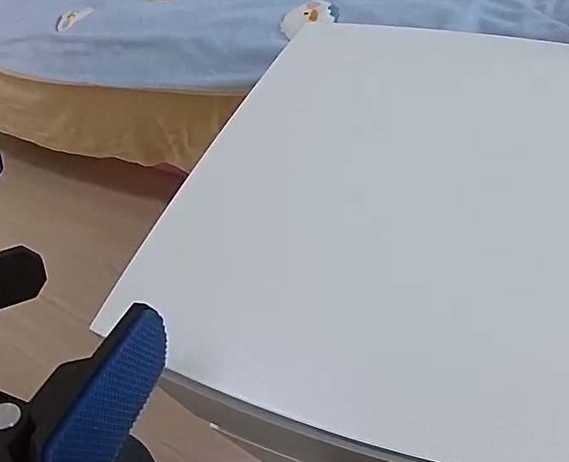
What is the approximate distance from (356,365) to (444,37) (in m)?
0.34

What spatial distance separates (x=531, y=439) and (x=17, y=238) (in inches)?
49.78

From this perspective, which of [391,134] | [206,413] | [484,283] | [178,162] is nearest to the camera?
[484,283]

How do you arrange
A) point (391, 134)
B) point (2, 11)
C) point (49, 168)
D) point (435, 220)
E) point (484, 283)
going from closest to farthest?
point (484, 283) < point (435, 220) < point (391, 134) < point (2, 11) < point (49, 168)

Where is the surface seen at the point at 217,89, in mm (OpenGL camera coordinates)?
(-95, 192, -691)

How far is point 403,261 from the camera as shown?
324 millimetres

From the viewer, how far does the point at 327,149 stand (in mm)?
404

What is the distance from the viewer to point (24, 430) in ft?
0.25

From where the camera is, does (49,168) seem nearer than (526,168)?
No

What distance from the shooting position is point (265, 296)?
33.6 cm

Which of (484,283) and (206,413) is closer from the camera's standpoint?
(484,283)

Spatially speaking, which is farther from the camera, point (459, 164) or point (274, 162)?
point (274, 162)

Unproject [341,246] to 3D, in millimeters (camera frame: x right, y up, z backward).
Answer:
(38, -10, -344)

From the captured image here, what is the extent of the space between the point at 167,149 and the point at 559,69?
688 mm

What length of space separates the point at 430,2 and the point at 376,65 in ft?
0.63

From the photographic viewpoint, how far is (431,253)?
1.052 ft

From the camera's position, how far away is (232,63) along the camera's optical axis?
67.4 centimetres

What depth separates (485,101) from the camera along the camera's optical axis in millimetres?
391

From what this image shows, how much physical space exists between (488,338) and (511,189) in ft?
0.38

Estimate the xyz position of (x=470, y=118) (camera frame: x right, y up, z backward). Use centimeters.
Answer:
(14.7, 8.9, -38.5)

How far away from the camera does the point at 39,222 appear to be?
1211 mm

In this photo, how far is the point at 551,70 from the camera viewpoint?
1.296 feet

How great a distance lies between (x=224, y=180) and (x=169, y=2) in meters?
0.52
